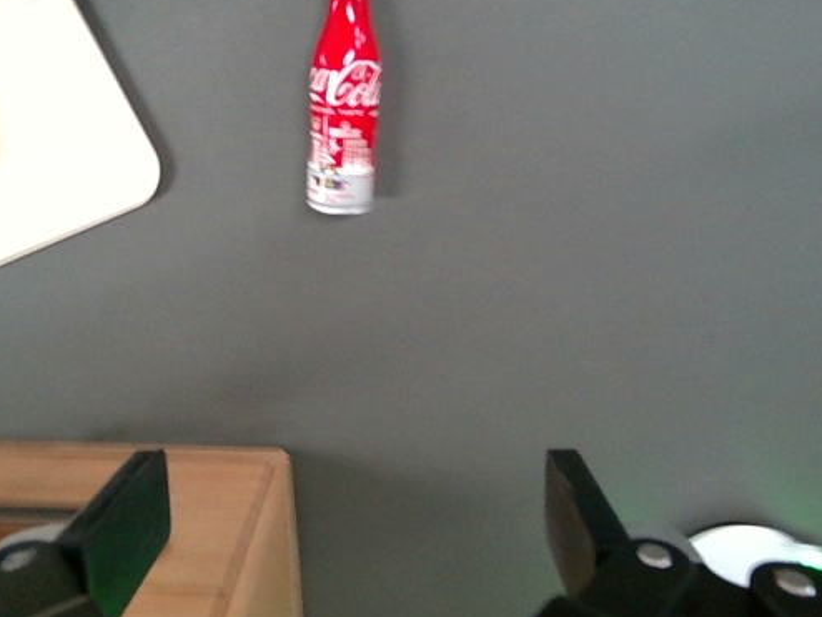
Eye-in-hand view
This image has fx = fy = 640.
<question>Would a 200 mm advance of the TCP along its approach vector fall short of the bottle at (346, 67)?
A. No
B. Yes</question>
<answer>B</answer>
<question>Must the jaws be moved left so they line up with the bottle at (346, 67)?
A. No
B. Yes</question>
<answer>B</answer>
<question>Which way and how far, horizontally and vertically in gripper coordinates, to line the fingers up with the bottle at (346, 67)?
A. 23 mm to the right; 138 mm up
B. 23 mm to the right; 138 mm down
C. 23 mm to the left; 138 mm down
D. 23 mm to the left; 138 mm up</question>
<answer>D</answer>
